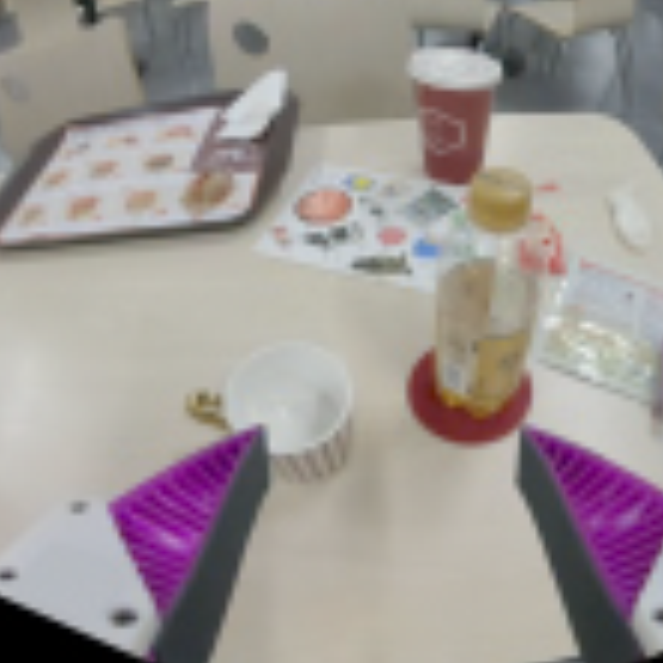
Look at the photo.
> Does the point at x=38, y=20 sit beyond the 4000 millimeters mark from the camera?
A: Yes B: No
B
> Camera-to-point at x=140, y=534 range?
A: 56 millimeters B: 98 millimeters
B
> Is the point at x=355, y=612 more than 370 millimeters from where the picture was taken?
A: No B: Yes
A
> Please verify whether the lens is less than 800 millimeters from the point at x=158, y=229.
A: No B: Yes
B
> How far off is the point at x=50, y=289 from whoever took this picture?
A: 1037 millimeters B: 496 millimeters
B
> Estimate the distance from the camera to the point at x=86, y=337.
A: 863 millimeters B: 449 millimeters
B
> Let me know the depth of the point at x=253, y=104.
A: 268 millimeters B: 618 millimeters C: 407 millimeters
B
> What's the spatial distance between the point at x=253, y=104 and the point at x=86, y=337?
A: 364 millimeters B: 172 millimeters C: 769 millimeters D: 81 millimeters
A
